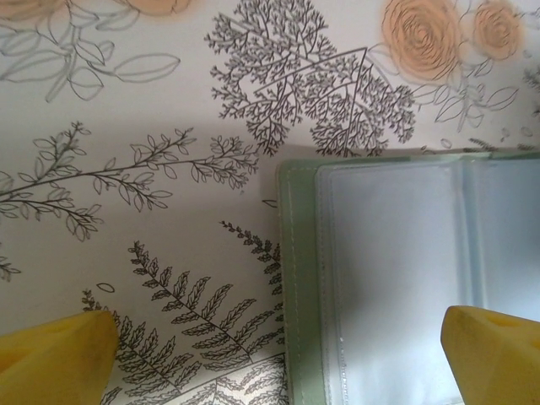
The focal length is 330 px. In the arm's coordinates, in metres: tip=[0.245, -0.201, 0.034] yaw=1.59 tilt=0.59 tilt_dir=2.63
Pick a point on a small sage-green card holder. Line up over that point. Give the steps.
Small sage-green card holder: pixel (394, 240)
Where the gripper would land: (259, 304)
Offset right in the picture ≈ 0.050 m
Offset up in the picture ≈ 0.020 m
Picture right, in the arm's axes = (cos(yaw), sin(yaw)) = (cos(1.59), sin(1.59)) = (-0.019, 1.000)
Picture up, in the arm's axes = (-sin(yaw), cos(yaw)) = (-1.000, -0.019)
Move = offset right * picture right + offset up * picture up = 0.050 * (-0.019, 1.000) + 0.020 * (-1.000, -0.019) = (-0.021, 0.050) m
Target = tip + move = (0.245, -0.201) + (-0.021, 0.050) = (0.224, -0.151) m
Length of the move = sqrt((-0.021)^2 + 0.050^2) = 0.054 m
Lined up before moving (within 0.02 m)? 0.054 >= 0.02, so no
